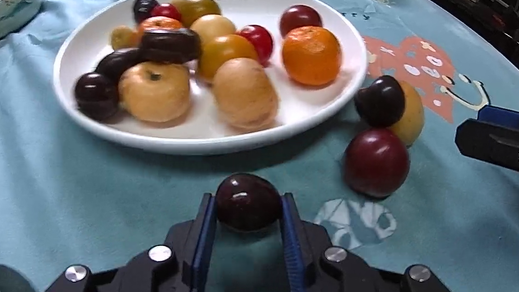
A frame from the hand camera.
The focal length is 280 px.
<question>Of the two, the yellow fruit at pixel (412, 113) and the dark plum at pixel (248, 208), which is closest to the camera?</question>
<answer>The dark plum.</answer>
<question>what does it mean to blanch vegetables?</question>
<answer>boil briefly, then chill in ice water</answer>
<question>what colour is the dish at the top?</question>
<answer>The dish is white.</answer>
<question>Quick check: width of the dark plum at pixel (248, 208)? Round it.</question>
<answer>1 inch.</answer>
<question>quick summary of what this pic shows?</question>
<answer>A gripper has its fingers around a dark round fruit over a blue-green patterned cloth, with a white dish of assorted fruit behind it and a few more pieces lying to the right.</answer>
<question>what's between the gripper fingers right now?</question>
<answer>a dark, round, glossy fruit</answer>
